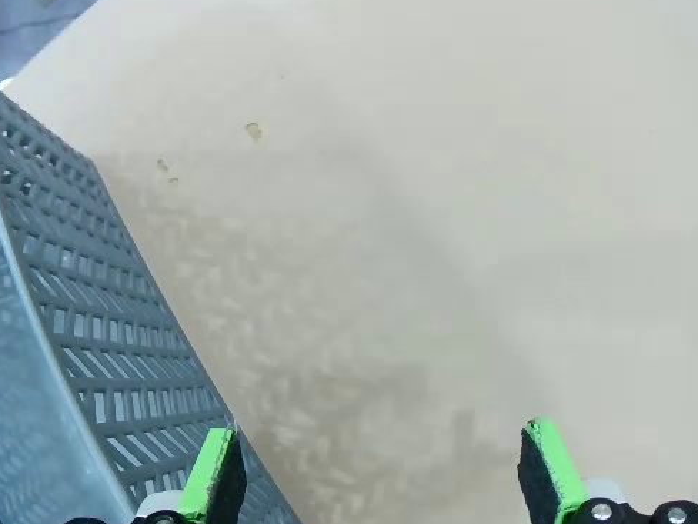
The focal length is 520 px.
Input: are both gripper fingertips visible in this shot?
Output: Yes, both fingertips show along the bottom edge.
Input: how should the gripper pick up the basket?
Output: Pinch the top rim of one wall between the fingers and lift slowly so it stays level.
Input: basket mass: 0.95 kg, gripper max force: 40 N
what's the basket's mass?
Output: The basket's mass is 0.95 kg.
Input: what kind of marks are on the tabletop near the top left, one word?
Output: Chips
Input: Which one's nearer, the bare tan table at 503,152 or the surface at 117,481?
Output: The surface at 117,481 is closer to the camera.
